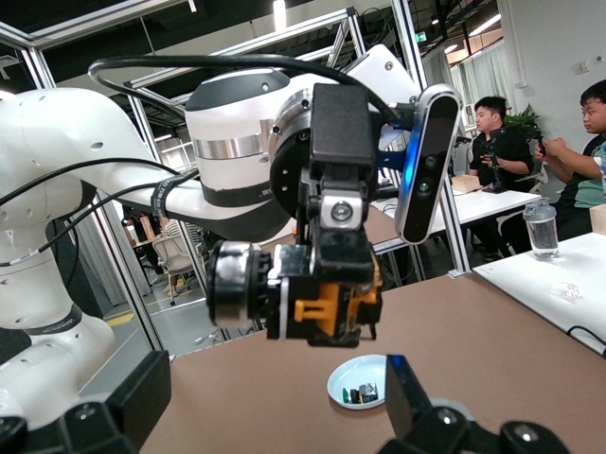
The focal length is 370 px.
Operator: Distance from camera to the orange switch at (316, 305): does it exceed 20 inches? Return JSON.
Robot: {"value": false}
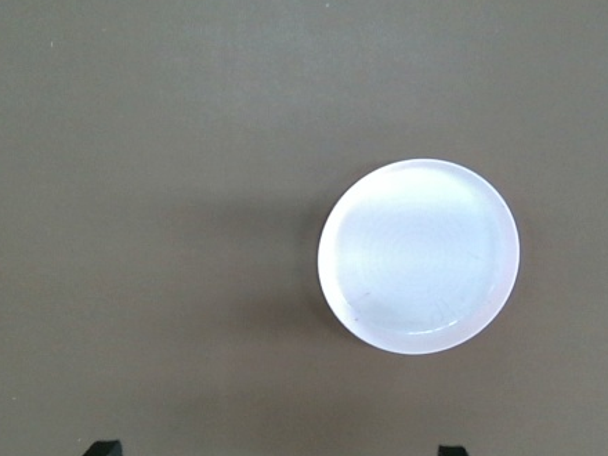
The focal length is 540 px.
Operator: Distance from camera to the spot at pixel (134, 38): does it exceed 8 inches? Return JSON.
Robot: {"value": true}
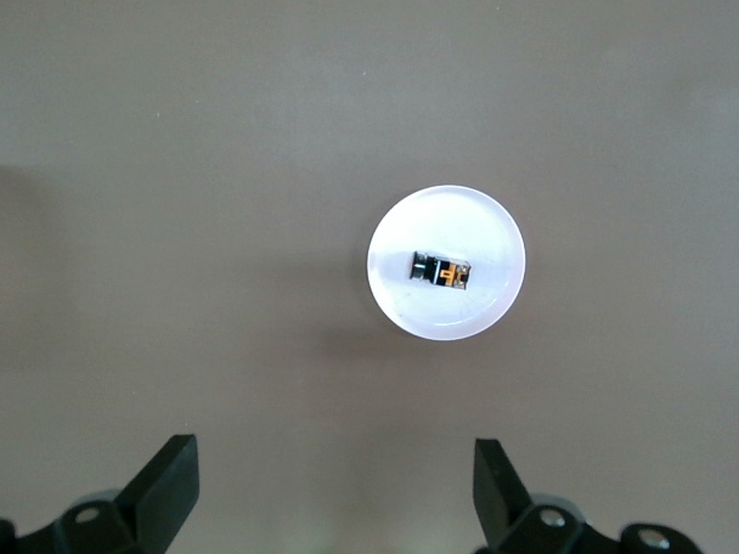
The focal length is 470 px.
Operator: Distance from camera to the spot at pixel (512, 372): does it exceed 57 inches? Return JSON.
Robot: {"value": false}
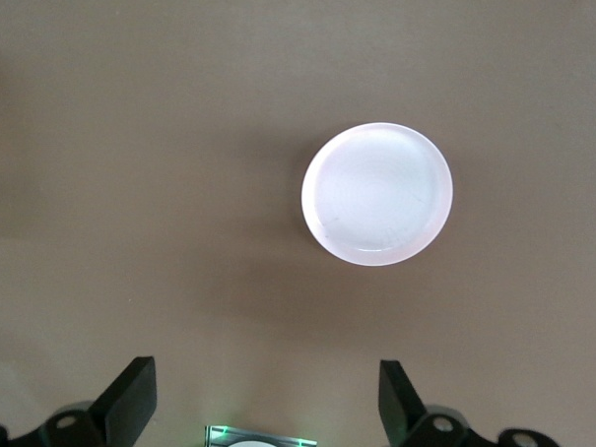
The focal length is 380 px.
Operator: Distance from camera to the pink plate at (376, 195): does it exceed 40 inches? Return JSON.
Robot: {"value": false}
